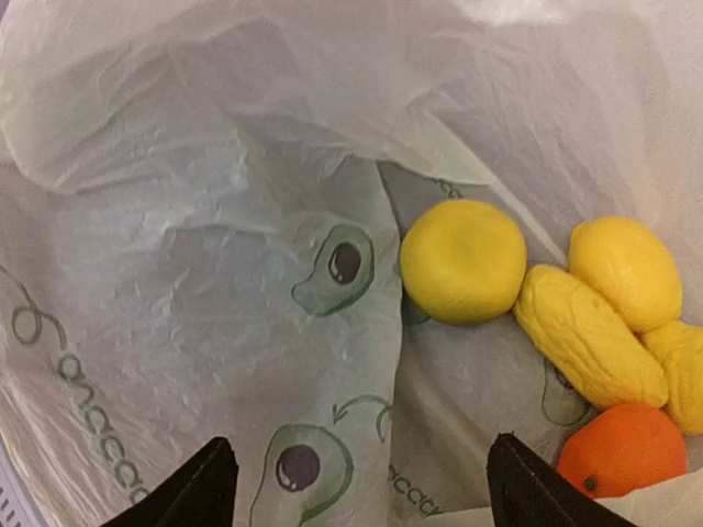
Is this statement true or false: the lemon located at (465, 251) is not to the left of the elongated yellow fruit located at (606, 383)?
false
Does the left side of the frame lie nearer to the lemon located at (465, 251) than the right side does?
no
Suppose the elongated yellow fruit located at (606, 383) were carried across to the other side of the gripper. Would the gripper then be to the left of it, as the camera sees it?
no
